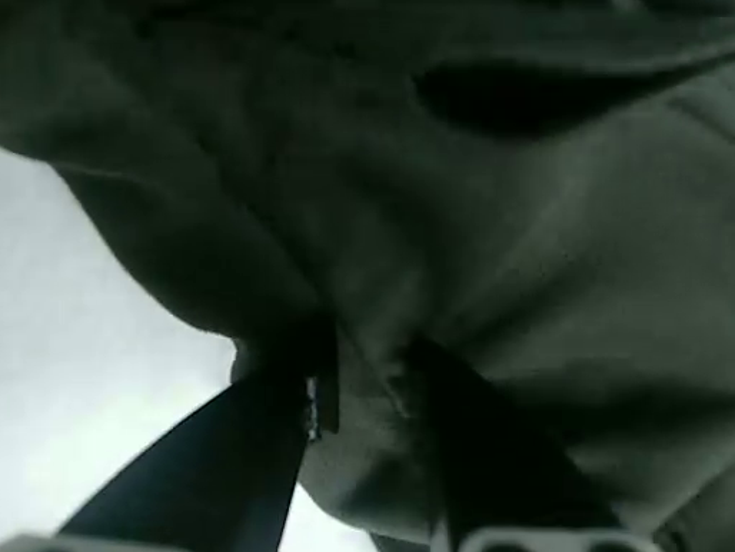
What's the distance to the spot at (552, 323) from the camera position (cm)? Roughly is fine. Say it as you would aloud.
Fourteen centimetres
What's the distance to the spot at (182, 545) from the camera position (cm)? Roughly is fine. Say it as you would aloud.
Eight centimetres
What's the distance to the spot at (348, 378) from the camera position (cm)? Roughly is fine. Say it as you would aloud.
Thirteen centimetres
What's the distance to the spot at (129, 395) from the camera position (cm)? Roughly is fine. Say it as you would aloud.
Thirteen centimetres
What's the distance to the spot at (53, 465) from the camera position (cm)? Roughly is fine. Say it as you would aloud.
Fourteen centimetres
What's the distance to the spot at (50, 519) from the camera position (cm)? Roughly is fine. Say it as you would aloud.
Fourteen centimetres
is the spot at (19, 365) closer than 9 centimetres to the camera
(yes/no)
No
